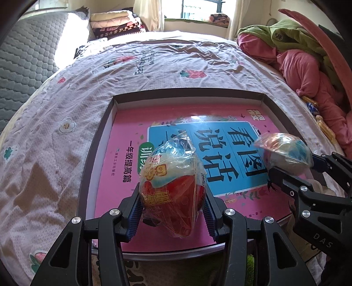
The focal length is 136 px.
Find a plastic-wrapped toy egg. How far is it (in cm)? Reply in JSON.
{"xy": [173, 185], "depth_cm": 7.9}
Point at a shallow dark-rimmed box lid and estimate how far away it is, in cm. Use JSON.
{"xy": [99, 141], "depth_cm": 15.3}
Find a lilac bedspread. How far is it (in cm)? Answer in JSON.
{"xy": [66, 92], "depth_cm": 25.4}
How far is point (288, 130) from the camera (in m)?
0.17
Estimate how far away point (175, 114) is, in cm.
21.0
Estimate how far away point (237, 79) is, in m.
0.32
